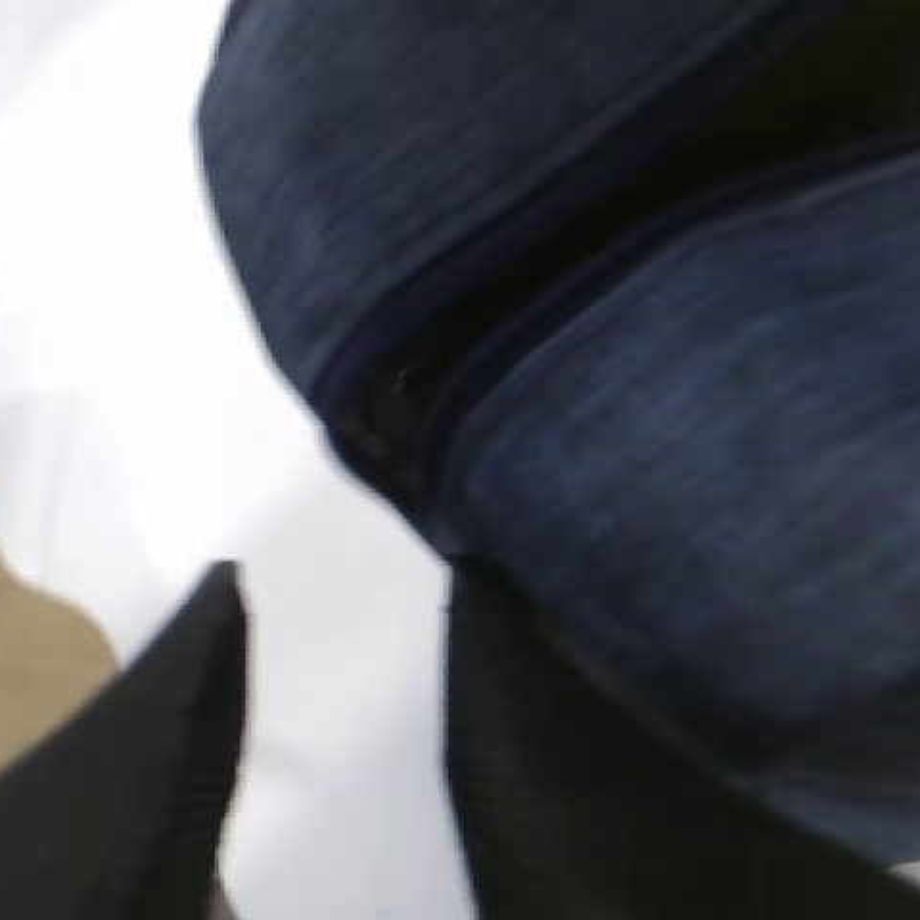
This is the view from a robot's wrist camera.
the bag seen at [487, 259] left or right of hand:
right
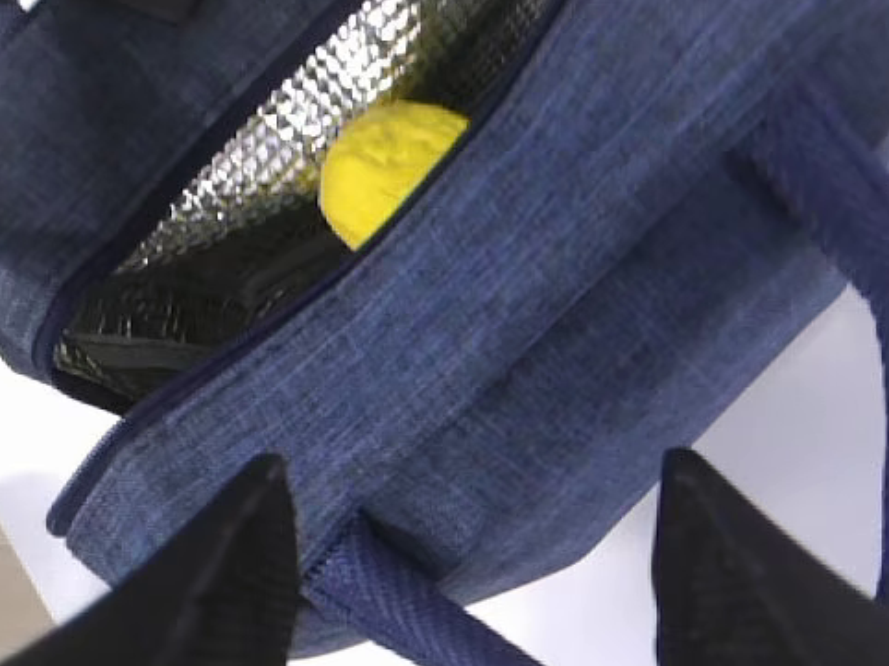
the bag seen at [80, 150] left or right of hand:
left
